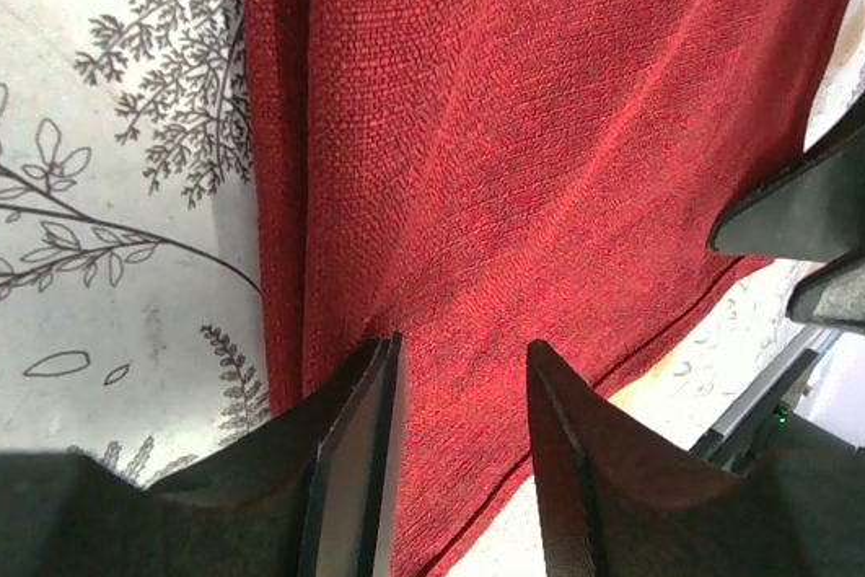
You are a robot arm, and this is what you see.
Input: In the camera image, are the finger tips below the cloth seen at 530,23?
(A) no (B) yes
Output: B
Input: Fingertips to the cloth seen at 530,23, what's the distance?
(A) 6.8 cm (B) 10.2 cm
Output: A
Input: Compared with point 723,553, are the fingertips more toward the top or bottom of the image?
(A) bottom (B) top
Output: B
